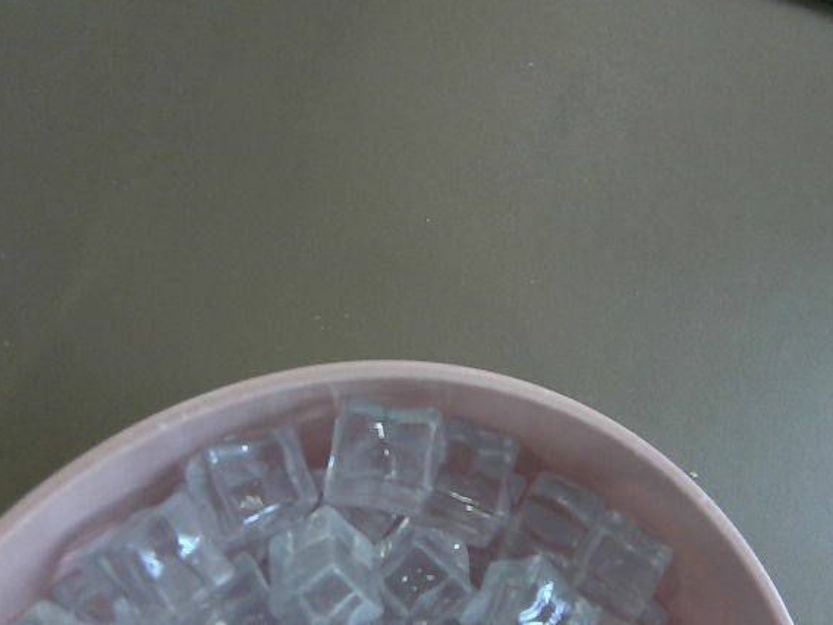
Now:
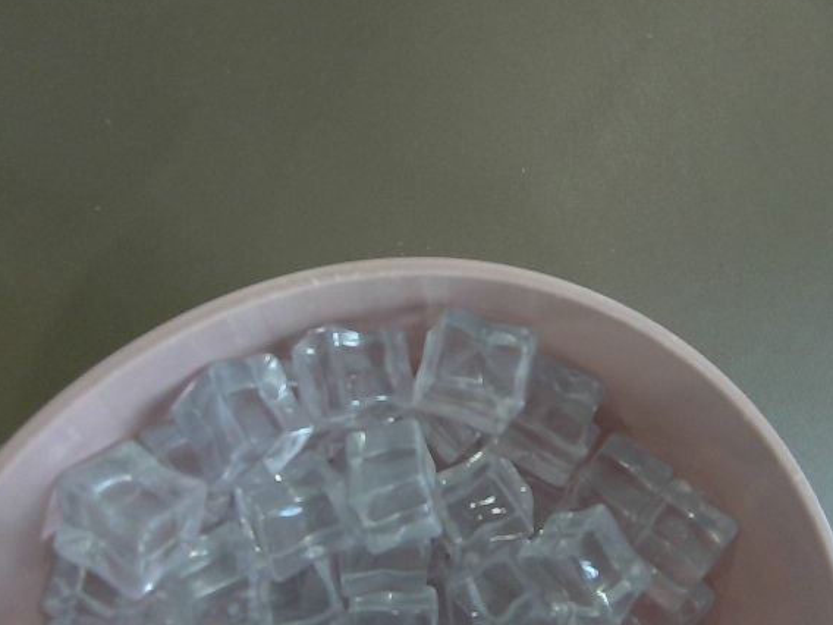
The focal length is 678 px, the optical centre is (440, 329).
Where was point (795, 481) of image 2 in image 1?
[709, 511]
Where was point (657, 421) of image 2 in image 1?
[575, 466]
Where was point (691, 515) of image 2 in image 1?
[628, 546]
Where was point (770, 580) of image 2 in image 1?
[715, 604]
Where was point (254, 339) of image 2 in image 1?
[147, 472]
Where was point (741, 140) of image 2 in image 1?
[641, 147]
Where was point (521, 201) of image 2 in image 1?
[431, 252]
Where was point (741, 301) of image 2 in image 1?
[670, 306]
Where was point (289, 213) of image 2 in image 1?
[200, 310]
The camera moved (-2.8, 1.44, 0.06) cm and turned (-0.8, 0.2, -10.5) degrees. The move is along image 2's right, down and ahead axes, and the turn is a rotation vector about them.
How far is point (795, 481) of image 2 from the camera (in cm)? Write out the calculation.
Match in image 1: (709, 511)
Lens distortion: small
Corrected for the turn = (709, 511) rotated by (0.8, -0.2, 10.5) degrees = (669, 546)
Parallax in x = 669 - 795 = -126 px
Pixels from centre = 669 - 440 = 229 px
Depth = (focal length * move right - pixels from centre * move ahead) / parallax = (678 * (-2.8) - 229 * 0.06) / (-126) = (-1898.4 - 13.74) / (-126) = -1912.14 / (-126) = 15.2 cm
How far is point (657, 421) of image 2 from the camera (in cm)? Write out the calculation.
Match in image 1: (575, 466)
Lens distortion: small
Corrected for the turn = (575, 466) rotated by (0.8, -0.2, 10.5) degrees = (546, 478)
Parallax in x = 546 - 657 = -111 px
Pixels from centre = 546 - 440 = 106 px
Depth = (focal length * move right - pixels from centre * move ahead) / parallax = (678 * (-2.8) - 106 * 0.06) / (-111) = (-1898.4 - 6.36) / (-111) = -1904.76 / (-111) = 17.2 cm
